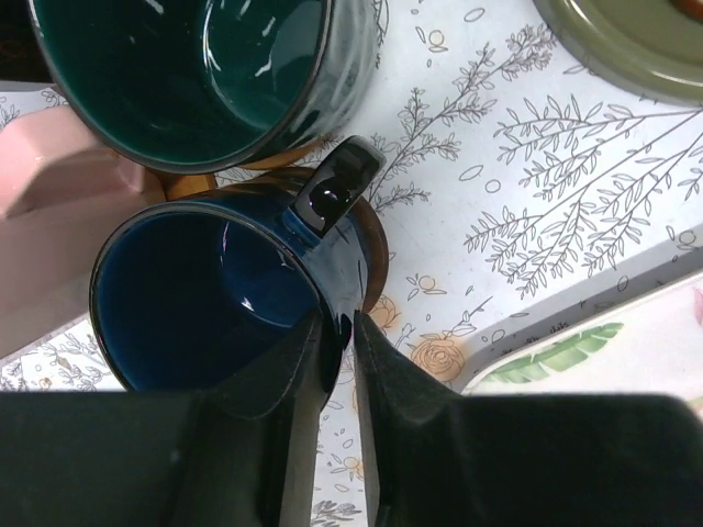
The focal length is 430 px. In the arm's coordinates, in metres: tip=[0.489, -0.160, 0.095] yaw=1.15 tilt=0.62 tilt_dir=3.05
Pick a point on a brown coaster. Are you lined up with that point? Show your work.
Brown coaster: at (381, 245)
Where the gripper would land if lowered straight down: (338, 319)
Gap right in the image ≈ 0.004 m
Gap up in the image ≈ 0.010 m
Image right, in the arm's axes = (cos(yaw), sin(yaw)) = (cos(1.15), sin(1.15)) = (0.408, 0.913)
Image up, in the arm's axes = (-sin(yaw), cos(yaw)) = (-0.913, 0.408)
Move = gap right · image right + gap up · image up = 0.004 · (0.408, 0.913) + 0.010 · (-0.913, 0.408) = (-0.007, 0.008) m
Goal = tip + move = (0.489, -0.160) + (-0.007, 0.008) = (0.482, -0.152) m
Length of the move = √((-0.007)² + 0.008²) = 0.011 m
Lined up (within 0.02 m)? 0.011 < 0.02, so yes
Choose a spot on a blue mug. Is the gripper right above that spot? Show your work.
Blue mug: at (199, 298)
Where the gripper would land if lowered straight down: (338, 319)
Gap right in the image ≈ -0.072 m
Gap up in the image ≈ -0.009 m, ignoring height (the point only appears above the landing spot because of the viewpoint)
Image right, in the arm's axes = (cos(yaw), sin(yaw)) = (cos(1.15), sin(1.15)) = (0.408, 0.913)
Image up, in the arm's axes = (-sin(yaw), cos(yaw)) = (-0.913, 0.408)
Move = gap right · image right + gap up · image up = -0.072 · (0.408, 0.913) + (-0.009) · (-0.913, 0.408) = (-0.021, -0.069) m
Goal = tip + move = (0.489, -0.160) + (-0.021, -0.069) = (0.468, -0.229) m
Length of the move = √((-0.021)² + (-0.069)²) = 0.072 m
Lined up (within 0.02 m)? 0.072 ≥ 0.02, so no
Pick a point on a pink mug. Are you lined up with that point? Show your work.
Pink mug: at (44, 177)
Where the gripper would land if lowered straight down: (338, 319)
Gap right in the image ≈ -0.082 m
Gap up in the image ≈ 0.049 m
Image right, in the arm's axes = (cos(yaw), sin(yaw)) = (cos(1.15), sin(1.15)) = (0.408, 0.913)
Image up, in the arm's axes = (-sin(yaw), cos(yaw)) = (-0.913, 0.408)
Move = gap right · image right + gap up · image up = -0.082 · (0.408, 0.913) + 0.049 · (-0.913, 0.408) = (-0.078, -0.055) m
Goal = tip + move = (0.489, -0.160) + (-0.078, -0.055) = (0.411, -0.215) m
Length of the move = √((-0.078)² + (-0.055)²) = 0.095 m
Lined up (within 0.02 m)? 0.095 ≥ 0.02, so no
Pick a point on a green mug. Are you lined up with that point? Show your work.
Green mug: at (188, 66)
Where the gripper would land if lowered straight down: (338, 319)
Gap right in the image ≈ -0.075 m
Gap up in the image ≈ 0.088 m
Image right, in the arm's axes = (cos(yaw), sin(yaw)) = (cos(1.15), sin(1.15)) = (0.408, 0.913)
Image up, in the arm's axes = (-sin(yaw), cos(yaw)) = (-0.913, 0.408)
Move = gap right · image right + gap up · image up = -0.075 · (0.408, 0.913) + 0.088 · (-0.913, 0.408) = (-0.111, -0.033) m
Goal = tip + move = (0.489, -0.160) + (-0.111, -0.033) = (0.378, -0.193) m
Length of the move = √((-0.111)² + (-0.033)²) = 0.116 m
Lined up (within 0.02 m)? 0.116 ≥ 0.02, so no
